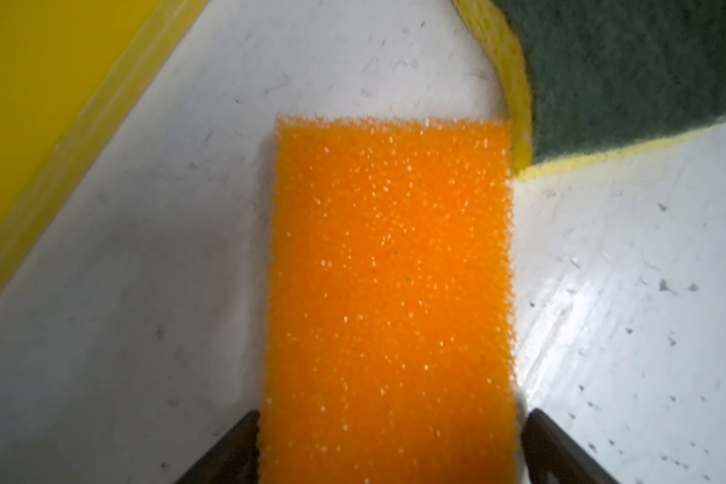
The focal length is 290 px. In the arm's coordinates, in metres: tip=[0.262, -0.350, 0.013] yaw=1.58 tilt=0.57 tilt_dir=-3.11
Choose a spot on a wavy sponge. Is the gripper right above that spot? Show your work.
Wavy sponge: pixel (618, 75)
Spot straight below the gripper: (391, 422)
Offset right in the picture ≈ 0.065 m
Offset up in the picture ≈ 0.096 m
Picture right, in the arm's axes = (cos(yaw), sin(yaw)) = (cos(1.58), sin(1.58)) = (-0.009, 1.000)
Picture up, in the arm's axes = (-sin(yaw), cos(yaw)) = (-1.000, -0.009)
Move = offset right × picture right + offset up × picture up = 0.065 × (-0.009, 1.000) + 0.096 × (-1.000, -0.009) = (-0.097, 0.064) m
Target = tip + move = (0.262, -0.350) + (-0.097, 0.064) = (0.165, -0.286) m
Length of the move = √((-0.097)² + 0.064²) = 0.116 m
Lined up (within 0.02 m)? 0.116 ≥ 0.02, so no
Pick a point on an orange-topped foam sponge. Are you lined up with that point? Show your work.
Orange-topped foam sponge: pixel (429, 279)
Spot straight below the gripper: (391, 422)
Offset right in the picture ≈ 0.010 m
Offset up in the picture ≈ 0.043 m
Picture right, in the arm's axes = (cos(yaw), sin(yaw)) = (cos(1.58), sin(1.58)) = (-0.009, 1.000)
Picture up, in the arm's axes = (-sin(yaw), cos(yaw)) = (-1.000, -0.009)
Move = offset right × picture right + offset up × picture up = 0.010 × (-0.009, 1.000) + 0.043 × (-1.000, -0.009) = (-0.043, 0.010) m
Target = tip + move = (0.262, -0.350) + (-0.043, 0.010) = (0.219, -0.340) m
Length of the move = √((-0.043)² + 0.010²) = 0.044 m
Lined up (within 0.02 m)? 0.044 ≥ 0.02, so no
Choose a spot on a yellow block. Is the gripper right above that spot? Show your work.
Yellow block: pixel (68, 59)
Spot straight below the gripper: (391, 422)
Offset right in the picture ≈ -0.106 m
Offset up in the picture ≈ 0.111 m
Picture right, in the arm's axes = (cos(yaw), sin(yaw)) = (cos(1.58), sin(1.58)) = (-0.009, 1.000)
Picture up, in the arm's axes = (-sin(yaw), cos(yaw)) = (-1.000, -0.009)
Move = offset right × picture right + offset up × picture up = -0.106 × (-0.009, 1.000) + 0.111 × (-1.000, -0.009) = (-0.110, -0.107) m
Target = tip + move = (0.262, -0.350) + (-0.110, -0.107) = (0.152, -0.457) m
Length of the move = √((-0.110)² + (-0.107)²) = 0.153 m
Lined up (within 0.02 m)? 0.153 ≥ 0.02, so no
